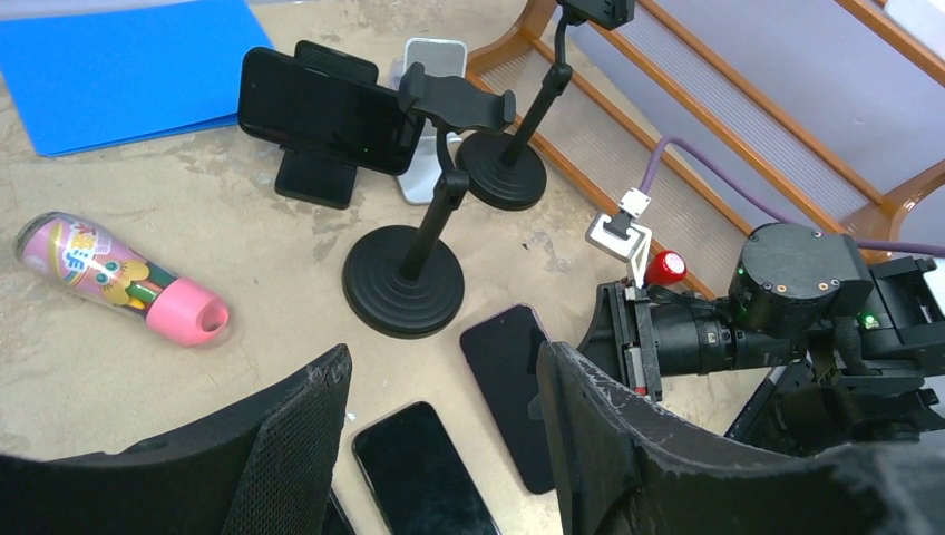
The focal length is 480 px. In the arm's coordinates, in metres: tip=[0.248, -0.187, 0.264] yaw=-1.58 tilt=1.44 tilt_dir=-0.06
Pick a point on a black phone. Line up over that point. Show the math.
Black phone: pixel (428, 498)
Going straight down, the gripper lands at: (346, 492)
Gap right in the picture: about 0.060 m
Gap up in the picture: about -0.001 m
Picture right, in the arm's axes = (cos(yaw), sin(yaw)) = (cos(-1.58), sin(-1.58)) = (-0.009, -1.000)
Picture up, in the arm's axes = (-sin(yaw), cos(yaw)) = (1.000, -0.009)
Move = gap right * picture right + gap up * picture up = 0.060 * (-0.009, -1.000) + (-0.001) * (1.000, -0.009) = (-0.002, -0.060) m
Goal = tip + move = (0.248, -0.187) + (-0.002, -0.060) = (0.246, -0.247) m
Length of the move = sqrt((-0.002)^2 + (-0.060)^2) = 0.060 m
Lined up before moving (within 0.02 m)? 0.060 >= 0.02, so no
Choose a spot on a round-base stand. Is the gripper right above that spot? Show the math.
Round-base stand: pixel (408, 307)
Going straight down, the gripper lands at: (346, 492)
Gap right in the picture: about 0.029 m
Gap up in the picture: about 0.148 m
Picture right, in the arm's axes = (cos(yaw), sin(yaw)) = (cos(-1.58), sin(-1.58)) = (-0.009, -1.000)
Picture up, in the arm's axes = (-sin(yaw), cos(yaw)) = (1.000, -0.009)
Move = gap right * picture right + gap up * picture up = 0.029 * (-0.009, -1.000) + 0.148 * (1.000, -0.009) = (0.148, -0.030) m
Goal = tip + move = (0.248, -0.187) + (0.148, -0.030) = (0.396, -0.217) m
Length of the move = sqrt(0.148^2 + (-0.030)^2) = 0.151 m
Lined up (within 0.02 m)? 0.151 >= 0.02, so no
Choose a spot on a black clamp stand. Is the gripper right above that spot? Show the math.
Black clamp stand: pixel (401, 275)
Going straight down, the gripper lands at: (346, 492)
Gap right in the picture: about 0.019 m
Gap up in the picture: about 0.176 m
Picture right, in the arm's axes = (cos(yaw), sin(yaw)) = (cos(-1.58), sin(-1.58)) = (-0.009, -1.000)
Picture up, in the arm's axes = (-sin(yaw), cos(yaw)) = (1.000, -0.009)
Move = gap right * picture right + gap up * picture up = 0.019 * (-0.009, -1.000) + 0.176 * (1.000, -0.009) = (0.176, -0.021) m
Goal = tip + move = (0.248, -0.187) + (0.176, -0.021) = (0.424, -0.208) m
Length of the move = sqrt(0.176^2 + (-0.021)^2) = 0.177 m
Lined up (within 0.02 m)? 0.177 >= 0.02, so no
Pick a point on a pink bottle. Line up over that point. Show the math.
Pink bottle: pixel (67, 247)
Going straight down, the gripper lands at: (346, 492)
Gap right in the picture: about -0.208 m
Gap up in the picture: about 0.127 m
Picture right, in the arm's axes = (cos(yaw), sin(yaw)) = (cos(-1.58), sin(-1.58)) = (-0.009, -1.000)
Picture up, in the arm's axes = (-sin(yaw), cos(yaw)) = (1.000, -0.009)
Move = gap right * picture right + gap up * picture up = -0.208 * (-0.009, -1.000) + 0.127 * (1.000, -0.009) = (0.129, 0.207) m
Goal = tip + move = (0.248, -0.187) + (0.129, 0.207) = (0.377, 0.020) m
Length of the move = sqrt(0.129^2 + 0.207^2) = 0.244 m
Lined up before moving (within 0.02 m)? 0.244 >= 0.02, so no
